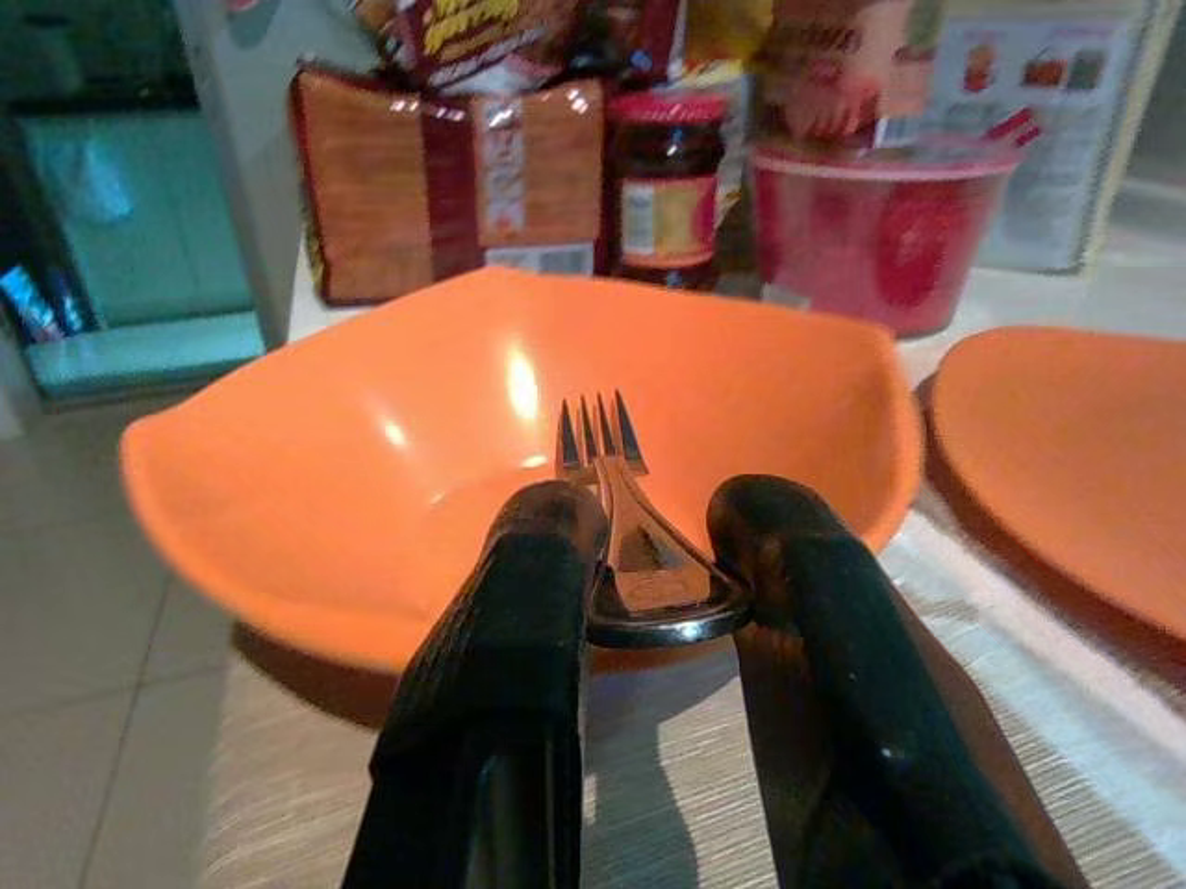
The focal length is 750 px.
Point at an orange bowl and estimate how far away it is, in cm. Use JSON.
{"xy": [323, 489], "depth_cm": 21.1}
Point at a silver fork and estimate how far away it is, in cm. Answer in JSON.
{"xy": [660, 593], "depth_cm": 9.8}
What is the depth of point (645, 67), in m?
0.405
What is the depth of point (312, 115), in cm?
37.8
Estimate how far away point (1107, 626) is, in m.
0.197
